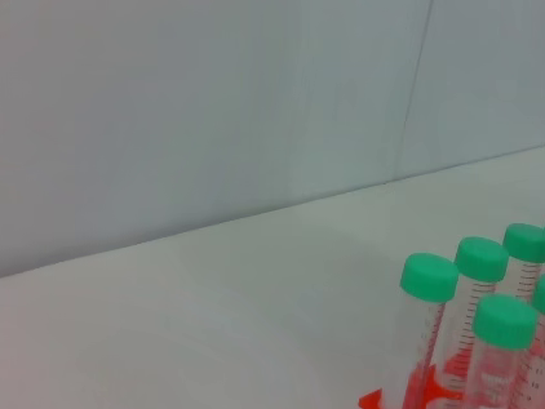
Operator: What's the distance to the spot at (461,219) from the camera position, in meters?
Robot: Roughly 0.673 meters.
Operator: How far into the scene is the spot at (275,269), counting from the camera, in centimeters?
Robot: Roughly 53.8 centimeters.
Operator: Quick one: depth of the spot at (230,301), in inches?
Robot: Roughly 19.2 inches.
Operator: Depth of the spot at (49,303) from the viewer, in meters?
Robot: Roughly 0.458 meters.
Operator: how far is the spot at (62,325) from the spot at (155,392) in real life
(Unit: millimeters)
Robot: Roughly 76 millimeters.
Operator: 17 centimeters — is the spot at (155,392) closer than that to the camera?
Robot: No.
